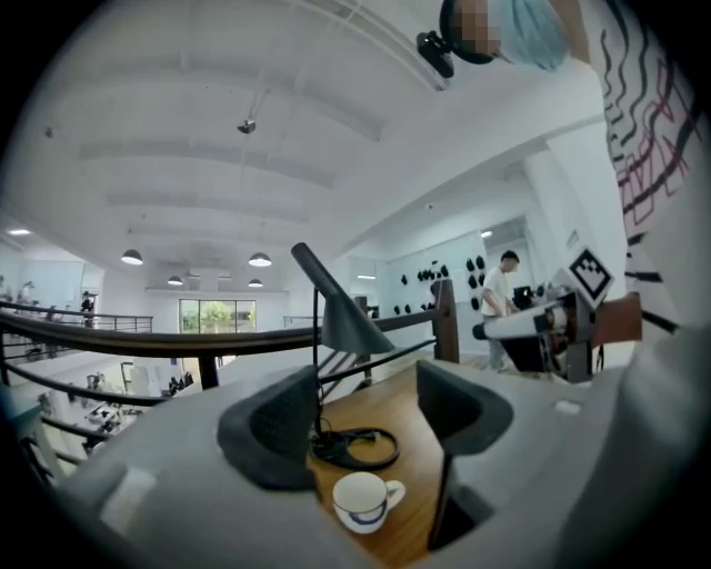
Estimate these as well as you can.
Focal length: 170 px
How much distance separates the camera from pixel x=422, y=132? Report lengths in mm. Estimated at 1557 mm.
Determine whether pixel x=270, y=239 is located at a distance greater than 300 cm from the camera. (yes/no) Yes
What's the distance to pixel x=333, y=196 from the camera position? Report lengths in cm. About 334.7 cm from the camera.
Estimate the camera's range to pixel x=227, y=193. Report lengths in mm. It's roughly 2798 mm from the lens.
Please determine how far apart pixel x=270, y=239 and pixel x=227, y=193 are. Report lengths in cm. Best guess: 210.7 cm.
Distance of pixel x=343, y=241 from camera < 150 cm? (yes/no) No
